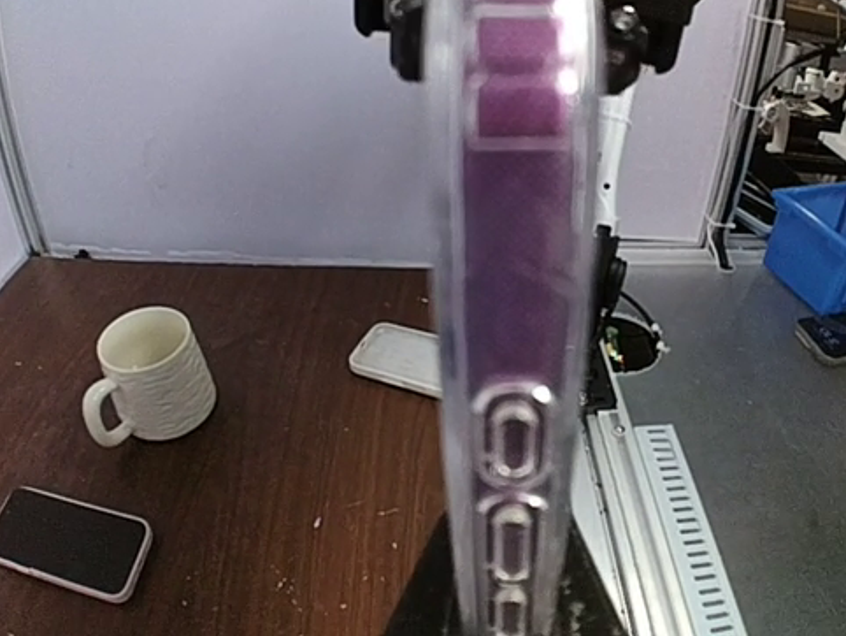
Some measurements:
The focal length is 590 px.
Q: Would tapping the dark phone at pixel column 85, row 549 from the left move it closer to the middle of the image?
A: yes
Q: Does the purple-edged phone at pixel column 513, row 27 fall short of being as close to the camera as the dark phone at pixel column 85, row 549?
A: no
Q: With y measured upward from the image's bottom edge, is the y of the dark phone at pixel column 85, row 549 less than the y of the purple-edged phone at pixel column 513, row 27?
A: yes
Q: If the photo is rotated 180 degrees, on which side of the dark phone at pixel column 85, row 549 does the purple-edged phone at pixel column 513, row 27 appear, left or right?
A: left
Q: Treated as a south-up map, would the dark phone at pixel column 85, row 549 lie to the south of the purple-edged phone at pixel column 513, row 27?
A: no
